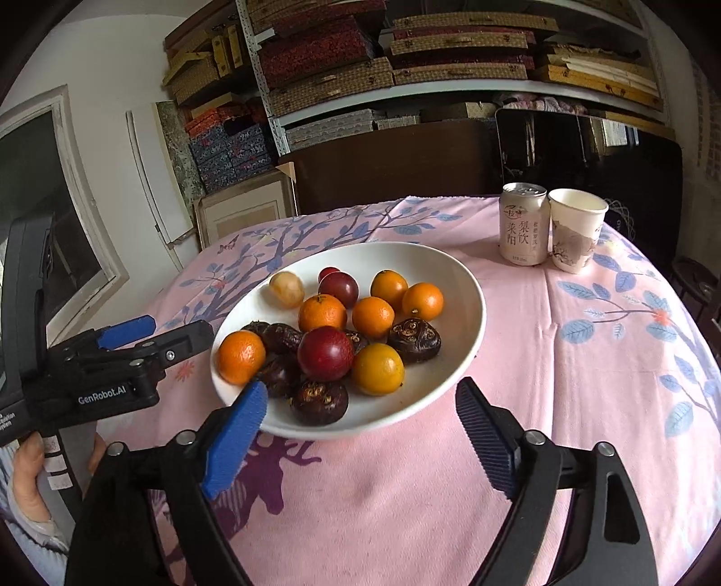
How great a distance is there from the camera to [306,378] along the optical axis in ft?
0.65

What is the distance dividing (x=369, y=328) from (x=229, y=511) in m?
0.19

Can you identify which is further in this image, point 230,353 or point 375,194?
point 375,194

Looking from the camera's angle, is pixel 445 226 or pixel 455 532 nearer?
pixel 455 532

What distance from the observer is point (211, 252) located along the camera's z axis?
23.34 inches

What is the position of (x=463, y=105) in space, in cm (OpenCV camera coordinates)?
(39.9, -79.5, 82.9)

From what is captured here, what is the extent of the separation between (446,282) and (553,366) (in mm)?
131

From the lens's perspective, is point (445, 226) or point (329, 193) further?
point (329, 193)

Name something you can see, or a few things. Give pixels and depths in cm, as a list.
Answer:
- drink can [523, 223]: 25.9 cm
- white plate [455, 280]: 25.7 cm
- pale yellow fruit [287, 290]: 29.9 cm
- paper cup [575, 230]: 22.1 cm

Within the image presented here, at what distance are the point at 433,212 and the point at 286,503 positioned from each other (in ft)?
1.50

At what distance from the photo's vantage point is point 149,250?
1083 millimetres

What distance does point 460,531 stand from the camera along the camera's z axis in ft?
0.37

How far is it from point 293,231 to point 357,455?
0.46m

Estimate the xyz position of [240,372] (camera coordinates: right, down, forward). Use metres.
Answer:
(-0.098, 0.052, 0.204)

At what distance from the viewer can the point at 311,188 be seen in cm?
113.1

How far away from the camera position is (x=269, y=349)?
222 mm

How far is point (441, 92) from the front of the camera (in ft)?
2.62

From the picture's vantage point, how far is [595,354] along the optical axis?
168 mm
